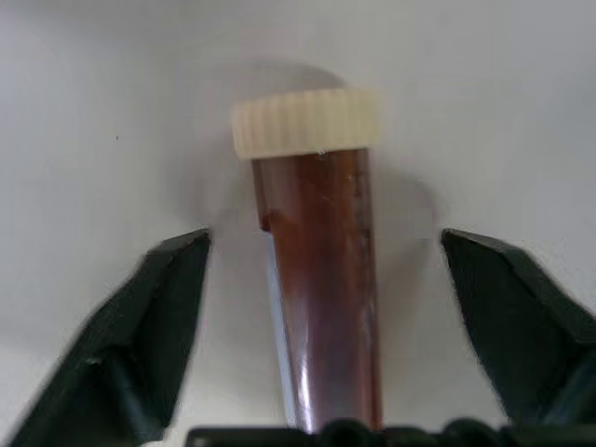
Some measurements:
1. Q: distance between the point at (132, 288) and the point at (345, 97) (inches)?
2.2
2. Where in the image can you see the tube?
(322, 278)
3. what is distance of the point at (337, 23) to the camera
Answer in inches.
3.6
